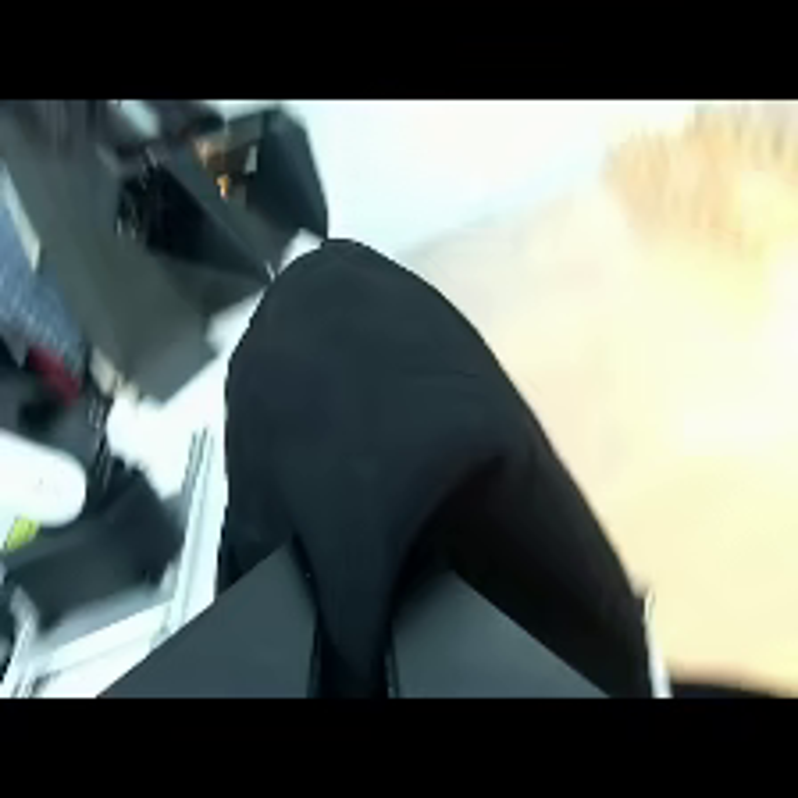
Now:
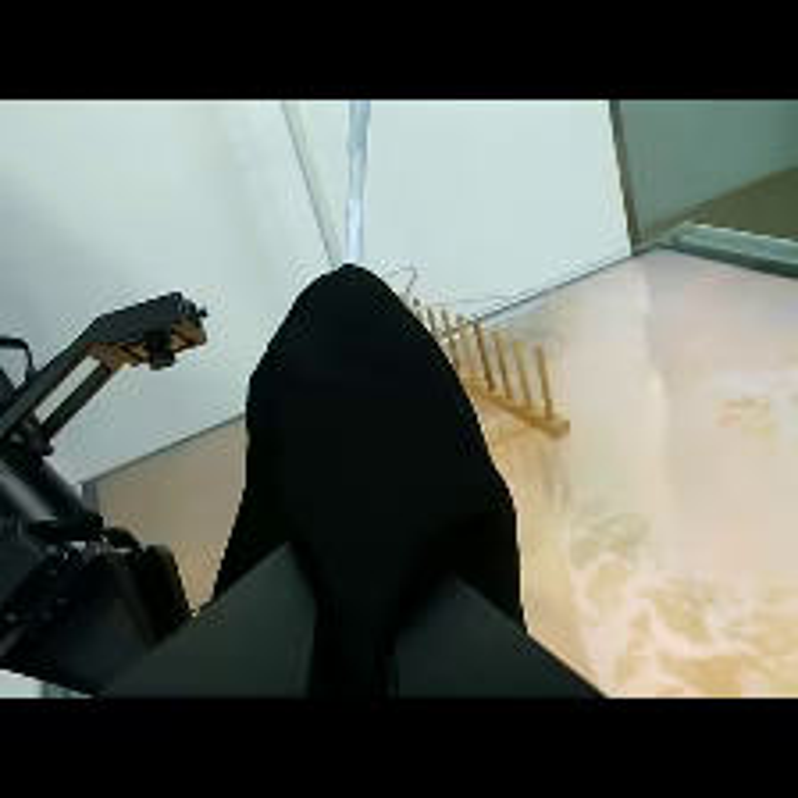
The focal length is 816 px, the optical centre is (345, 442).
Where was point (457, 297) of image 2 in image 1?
out of view
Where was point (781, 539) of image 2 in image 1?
out of view
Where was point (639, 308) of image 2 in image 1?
out of view
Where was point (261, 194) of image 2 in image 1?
out of view
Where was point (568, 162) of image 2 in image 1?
out of view
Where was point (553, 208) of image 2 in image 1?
out of view
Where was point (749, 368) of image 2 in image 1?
out of view
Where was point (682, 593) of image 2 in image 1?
out of view
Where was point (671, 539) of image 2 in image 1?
out of view
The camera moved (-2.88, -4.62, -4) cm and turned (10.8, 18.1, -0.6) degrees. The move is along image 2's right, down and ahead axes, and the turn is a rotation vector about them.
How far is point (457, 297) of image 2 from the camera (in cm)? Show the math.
Match in image 1: out of view, so can't triangulate
Depth by eye ≈ 130.4 cm
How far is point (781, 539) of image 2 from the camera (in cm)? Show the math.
Match in image 1: out of view, so can't triangulate
Depth by eye ≈ 64.3 cm
